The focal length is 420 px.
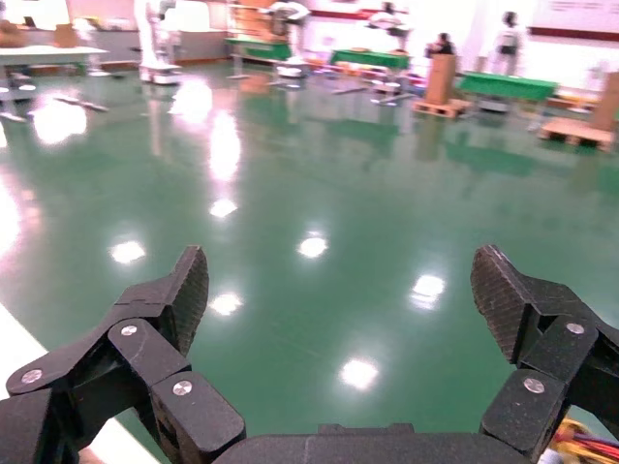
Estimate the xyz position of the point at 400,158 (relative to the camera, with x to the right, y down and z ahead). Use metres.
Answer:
(0.907, -0.733, 4.214)

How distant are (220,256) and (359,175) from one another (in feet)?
5.675

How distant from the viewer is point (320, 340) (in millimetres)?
1817

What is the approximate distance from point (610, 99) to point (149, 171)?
523.8 centimetres

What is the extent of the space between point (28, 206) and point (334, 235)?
1913 millimetres

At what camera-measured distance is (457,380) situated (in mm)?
1686

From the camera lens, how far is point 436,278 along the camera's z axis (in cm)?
233.8

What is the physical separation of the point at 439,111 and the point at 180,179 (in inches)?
179.70

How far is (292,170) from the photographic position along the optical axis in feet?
11.909

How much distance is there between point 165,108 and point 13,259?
3.392 m

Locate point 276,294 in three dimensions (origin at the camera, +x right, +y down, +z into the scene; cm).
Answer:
(-16.1, 30.9, 207.2)

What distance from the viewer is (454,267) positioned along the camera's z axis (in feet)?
8.049

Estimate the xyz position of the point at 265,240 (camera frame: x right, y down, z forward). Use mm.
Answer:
(-259, 52, 2521)

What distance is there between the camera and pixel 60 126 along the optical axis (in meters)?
4.100

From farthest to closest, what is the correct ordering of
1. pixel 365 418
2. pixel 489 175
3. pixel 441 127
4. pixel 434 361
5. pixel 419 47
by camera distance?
pixel 419 47
pixel 441 127
pixel 489 175
pixel 434 361
pixel 365 418

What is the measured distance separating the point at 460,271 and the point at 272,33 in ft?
22.888

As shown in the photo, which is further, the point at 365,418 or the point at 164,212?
the point at 164,212

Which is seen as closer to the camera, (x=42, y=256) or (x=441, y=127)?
(x=42, y=256)

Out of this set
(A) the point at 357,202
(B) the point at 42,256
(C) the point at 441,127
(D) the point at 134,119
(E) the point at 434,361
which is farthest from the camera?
(C) the point at 441,127

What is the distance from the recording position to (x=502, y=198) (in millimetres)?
3502

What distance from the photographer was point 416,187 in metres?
3.533

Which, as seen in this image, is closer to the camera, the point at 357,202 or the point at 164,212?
the point at 164,212

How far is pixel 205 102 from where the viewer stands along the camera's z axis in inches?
219.39
